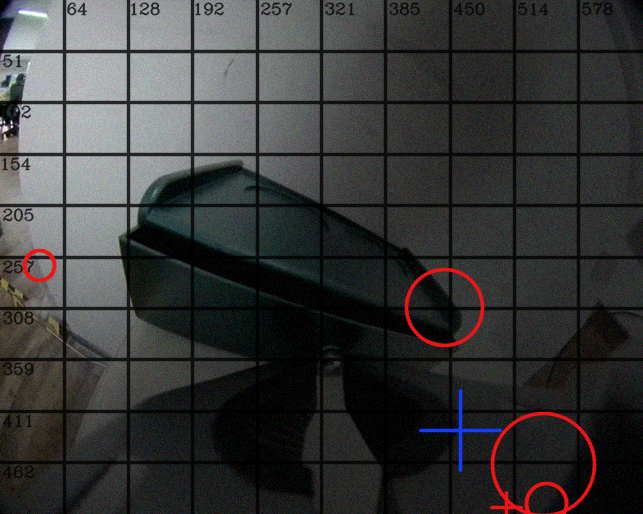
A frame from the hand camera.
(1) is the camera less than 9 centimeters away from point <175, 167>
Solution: no
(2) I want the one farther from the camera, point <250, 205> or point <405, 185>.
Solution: That's point <405, 185>.
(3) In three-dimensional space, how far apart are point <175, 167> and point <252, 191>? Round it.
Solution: Best guess: 12 centimeters.
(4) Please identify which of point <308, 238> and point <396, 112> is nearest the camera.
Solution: Point <308, 238> sits closer.
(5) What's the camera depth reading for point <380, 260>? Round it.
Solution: About 16 centimeters.
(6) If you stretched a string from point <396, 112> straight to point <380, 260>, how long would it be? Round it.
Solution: The distance is about 16 centimeters.
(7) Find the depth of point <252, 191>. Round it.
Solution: That's 15 centimeters.
